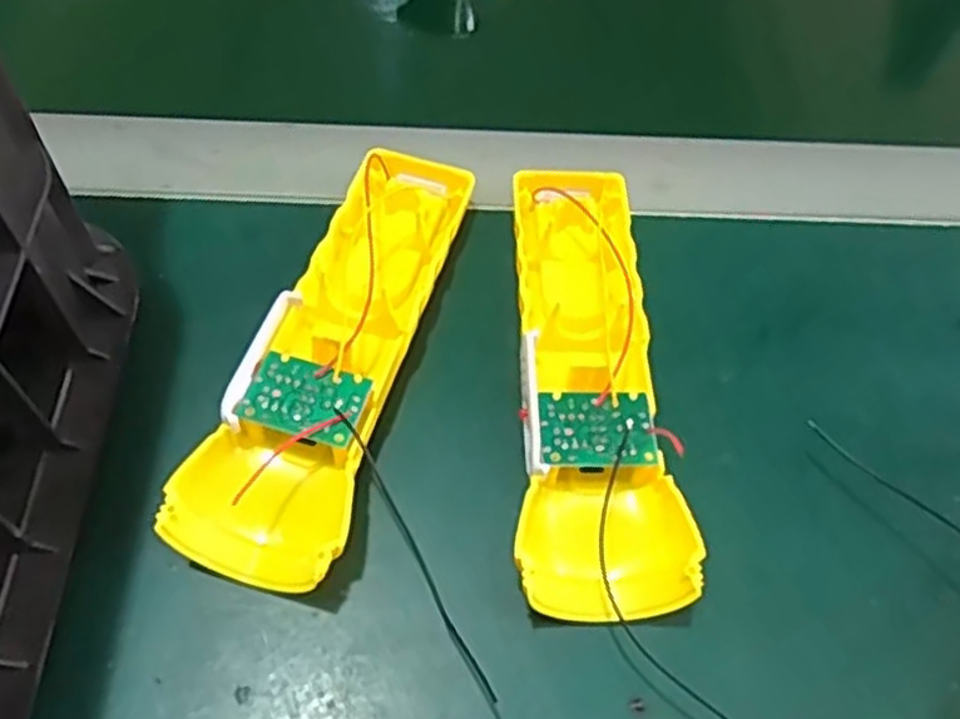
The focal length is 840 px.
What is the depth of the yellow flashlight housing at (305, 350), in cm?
28.1
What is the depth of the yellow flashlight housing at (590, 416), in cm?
28.0
